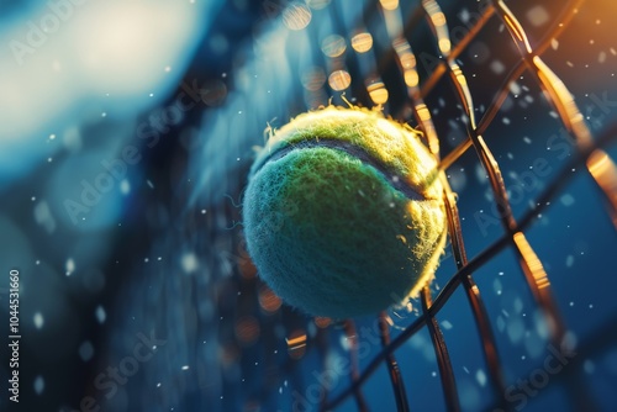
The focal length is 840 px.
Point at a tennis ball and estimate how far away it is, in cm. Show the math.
Position in the image: (344, 212)
Opposite edges: (332, 106), (354, 316)
Span in the image = √((354 − 332)² + (316 − 106)²) = 211 px
Real span ≈ 6.7 cm
Distance from the camera = focal length × real span ÷ span in the image = 840 × 6.7 ÷ 211 = 26.7 cm
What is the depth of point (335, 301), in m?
0.273
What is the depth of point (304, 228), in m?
0.258
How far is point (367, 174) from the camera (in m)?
0.262
